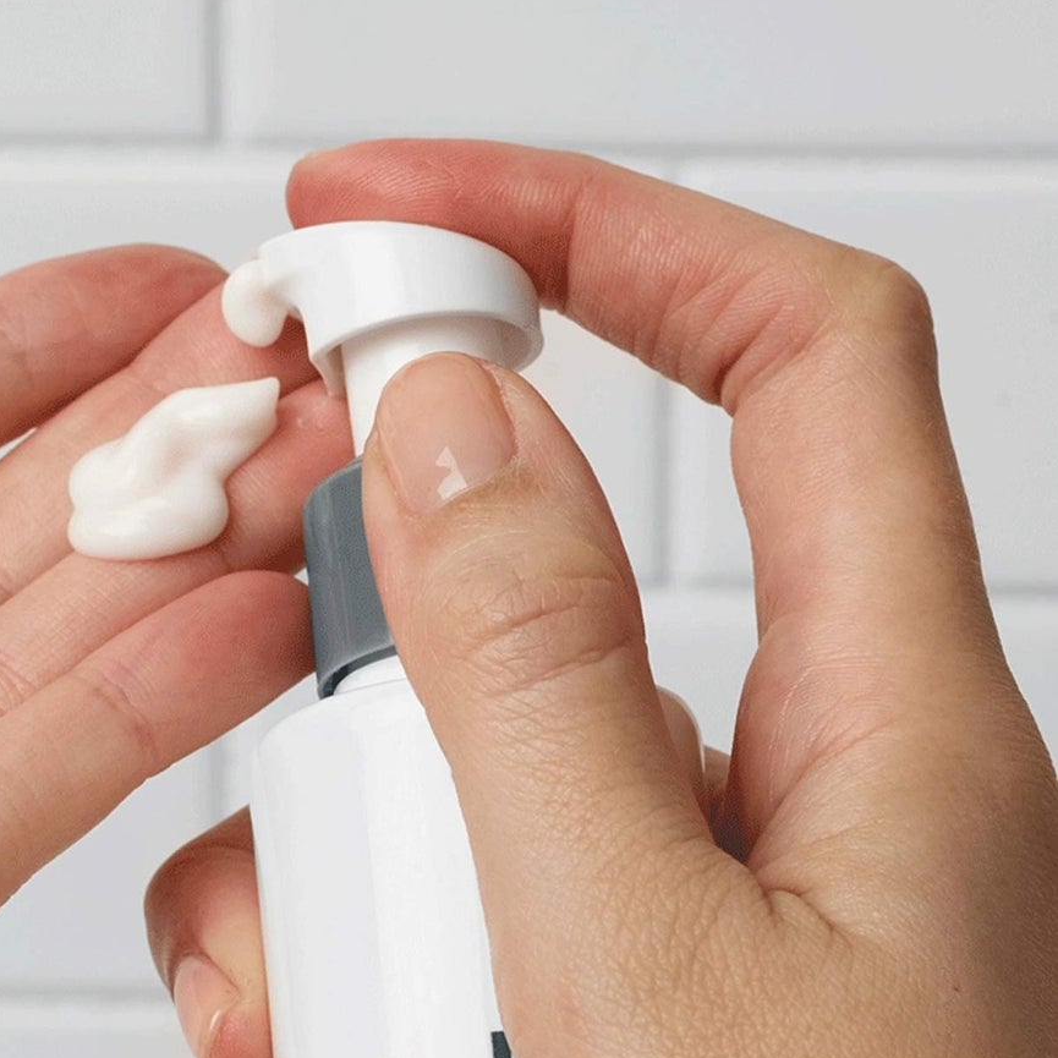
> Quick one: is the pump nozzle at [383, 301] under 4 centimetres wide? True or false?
true
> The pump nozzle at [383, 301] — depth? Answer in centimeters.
36.3
